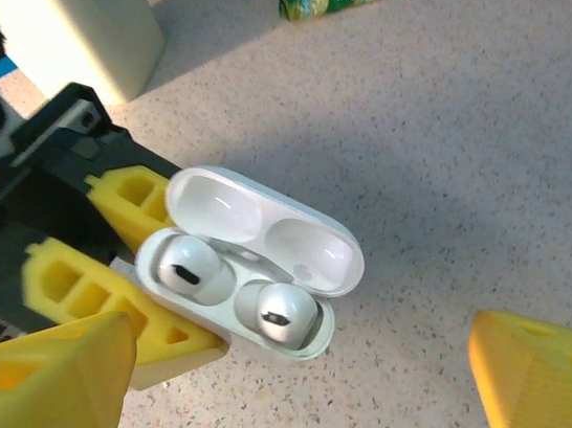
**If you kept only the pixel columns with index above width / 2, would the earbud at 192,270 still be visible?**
No

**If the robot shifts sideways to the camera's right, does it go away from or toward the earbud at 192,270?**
Away from

